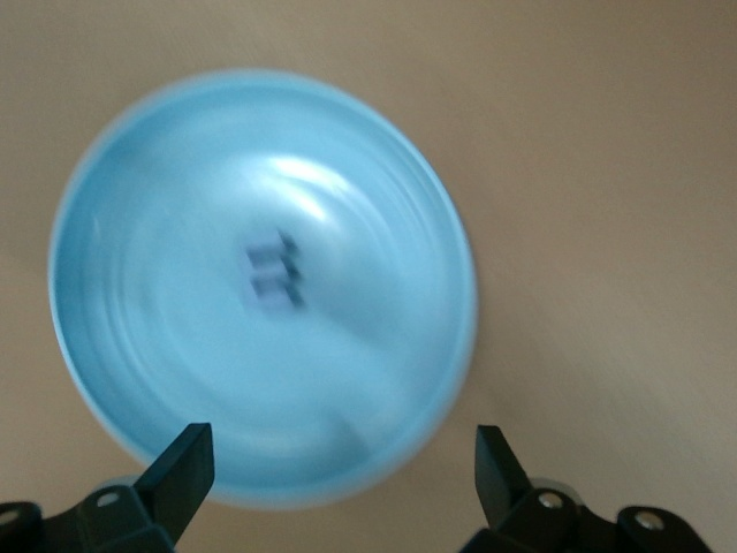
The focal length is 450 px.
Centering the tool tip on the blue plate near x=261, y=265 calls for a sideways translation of 4 centimetres to the left.
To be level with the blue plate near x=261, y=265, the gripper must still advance 5 centimetres.
